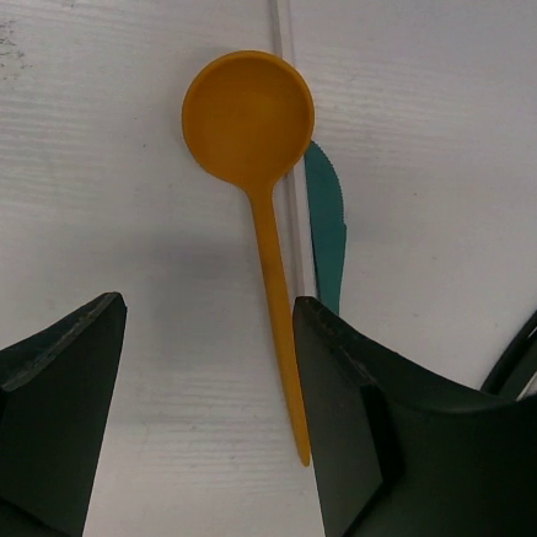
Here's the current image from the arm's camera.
> Looking at the image, how far left or right of the fingertips is the teal knife?
right: 42 millimetres
> Should the end effector go left or right so it's aligned with the orange spoon?
right
> what's the forward distance to the orange spoon from the fingertips along the tool axis
43 millimetres
> How far forward along the approach axis does the teal knife sit relative to the gripper's fingertips?
37 millimetres
